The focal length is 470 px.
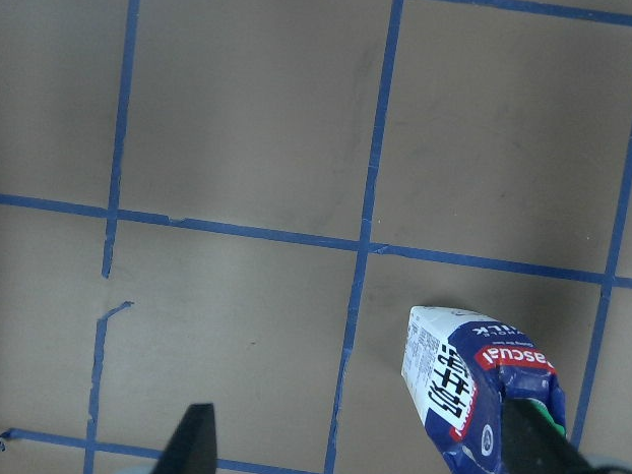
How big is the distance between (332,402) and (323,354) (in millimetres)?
50

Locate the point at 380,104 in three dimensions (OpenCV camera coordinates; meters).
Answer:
(0.060, -0.123, 0.439)

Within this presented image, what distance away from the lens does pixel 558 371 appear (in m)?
0.458

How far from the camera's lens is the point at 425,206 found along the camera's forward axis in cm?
44.7

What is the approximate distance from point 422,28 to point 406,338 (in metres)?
0.289

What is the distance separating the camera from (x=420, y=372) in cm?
39.1

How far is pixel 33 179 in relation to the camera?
0.457 meters

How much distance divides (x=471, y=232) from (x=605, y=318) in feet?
0.509

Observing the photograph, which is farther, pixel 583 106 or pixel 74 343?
pixel 74 343

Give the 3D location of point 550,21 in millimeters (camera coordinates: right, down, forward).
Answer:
(213, -195, 427)

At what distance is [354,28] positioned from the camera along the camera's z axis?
43.3 cm

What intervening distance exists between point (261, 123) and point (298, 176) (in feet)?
0.196

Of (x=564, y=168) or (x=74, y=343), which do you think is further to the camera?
(x=74, y=343)

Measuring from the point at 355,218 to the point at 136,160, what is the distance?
21.5 centimetres

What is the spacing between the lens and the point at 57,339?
0.472m

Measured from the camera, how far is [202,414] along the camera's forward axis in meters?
0.135

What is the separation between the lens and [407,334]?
45.8 cm

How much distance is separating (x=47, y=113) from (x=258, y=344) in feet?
0.980

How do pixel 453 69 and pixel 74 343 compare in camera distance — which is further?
pixel 74 343

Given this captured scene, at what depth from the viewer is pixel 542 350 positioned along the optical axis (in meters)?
0.456

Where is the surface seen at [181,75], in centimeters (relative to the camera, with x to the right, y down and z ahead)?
(-12.5, -15.0, 44.3)
